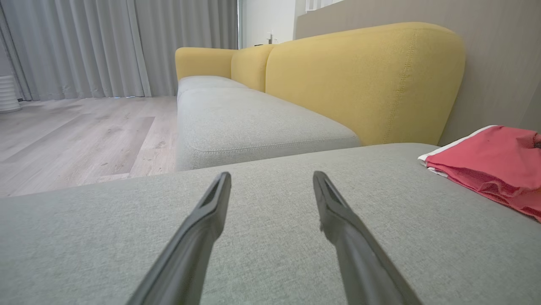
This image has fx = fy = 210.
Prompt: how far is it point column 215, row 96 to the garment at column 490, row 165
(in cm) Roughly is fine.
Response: Roughly 97 centimeters.

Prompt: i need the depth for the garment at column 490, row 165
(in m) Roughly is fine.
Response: Estimated at 0.28 meters.

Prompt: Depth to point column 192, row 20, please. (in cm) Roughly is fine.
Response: About 297 centimeters.

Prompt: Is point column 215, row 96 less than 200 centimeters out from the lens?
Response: yes

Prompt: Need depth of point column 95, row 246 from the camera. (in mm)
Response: I'd say 168 millimeters.

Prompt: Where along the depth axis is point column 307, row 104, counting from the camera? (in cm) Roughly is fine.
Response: It's roughly 103 centimeters from the lens.

